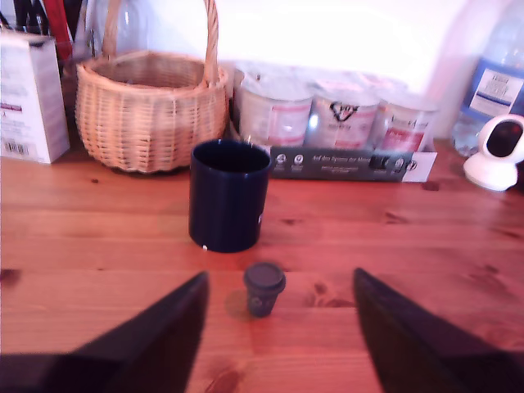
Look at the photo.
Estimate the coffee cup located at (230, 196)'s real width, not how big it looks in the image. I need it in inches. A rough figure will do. roughly 3 inches
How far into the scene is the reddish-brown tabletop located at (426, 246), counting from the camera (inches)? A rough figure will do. Depth: 18 inches.
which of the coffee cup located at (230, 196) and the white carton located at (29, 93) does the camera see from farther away It's the white carton.
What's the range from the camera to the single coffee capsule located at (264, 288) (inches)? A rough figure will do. It's roughly 12 inches from the lens.
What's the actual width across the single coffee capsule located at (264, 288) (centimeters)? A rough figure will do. Approximately 3 centimeters.
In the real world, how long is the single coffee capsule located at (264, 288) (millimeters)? It comes to about 46 millimeters.
